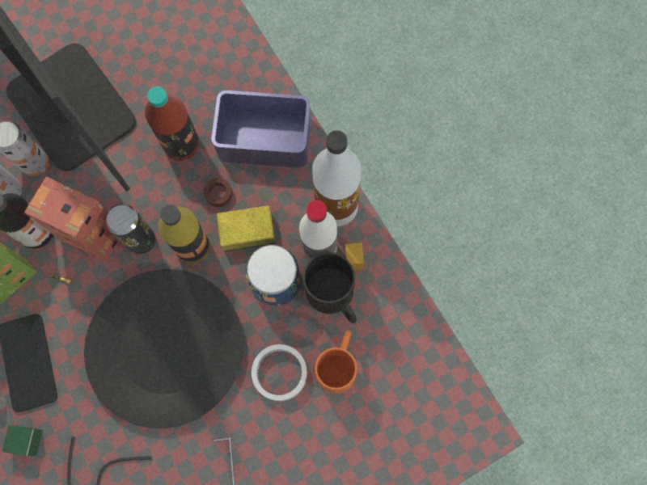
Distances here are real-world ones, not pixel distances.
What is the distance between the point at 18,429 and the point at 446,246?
1.216 meters

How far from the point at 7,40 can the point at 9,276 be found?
387 millimetres

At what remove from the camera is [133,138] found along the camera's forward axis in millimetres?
1409

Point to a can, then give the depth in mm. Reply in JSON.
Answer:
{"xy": [22, 149], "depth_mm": 1290}

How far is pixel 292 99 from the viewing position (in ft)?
4.428

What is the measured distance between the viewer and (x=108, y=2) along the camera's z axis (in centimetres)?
148.5

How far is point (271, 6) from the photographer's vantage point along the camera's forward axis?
227.9 centimetres

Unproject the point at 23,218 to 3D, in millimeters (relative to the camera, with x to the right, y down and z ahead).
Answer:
(-489, -39, 1241)

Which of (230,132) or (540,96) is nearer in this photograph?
(230,132)

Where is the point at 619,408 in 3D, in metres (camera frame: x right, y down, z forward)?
(0.759, 0.426, 1.955)

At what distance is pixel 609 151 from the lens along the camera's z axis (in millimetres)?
2140

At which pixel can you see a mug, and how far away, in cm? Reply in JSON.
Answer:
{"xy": [330, 284], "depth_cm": 132.6}

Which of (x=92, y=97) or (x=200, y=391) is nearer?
(x=200, y=391)

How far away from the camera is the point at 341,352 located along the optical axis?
123.7 centimetres

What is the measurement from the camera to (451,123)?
217.1 cm

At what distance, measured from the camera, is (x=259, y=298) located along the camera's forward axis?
129.7 cm

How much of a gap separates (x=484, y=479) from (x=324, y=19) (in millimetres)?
1364

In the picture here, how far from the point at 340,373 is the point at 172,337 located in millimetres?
292

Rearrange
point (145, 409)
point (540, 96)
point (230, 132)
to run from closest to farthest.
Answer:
point (145, 409), point (230, 132), point (540, 96)
